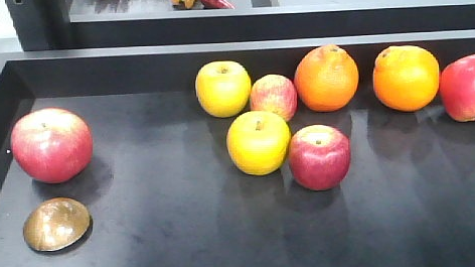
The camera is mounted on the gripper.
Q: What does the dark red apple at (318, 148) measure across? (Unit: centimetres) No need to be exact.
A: 7 centimetres wide.
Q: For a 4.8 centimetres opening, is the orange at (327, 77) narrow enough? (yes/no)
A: no
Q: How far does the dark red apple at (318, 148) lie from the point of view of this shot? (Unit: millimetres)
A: Close to 592 millimetres.
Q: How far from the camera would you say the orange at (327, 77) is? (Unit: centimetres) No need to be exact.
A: It's about 69 centimetres away.
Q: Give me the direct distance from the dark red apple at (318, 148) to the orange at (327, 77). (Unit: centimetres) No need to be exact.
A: About 15 centimetres apart.
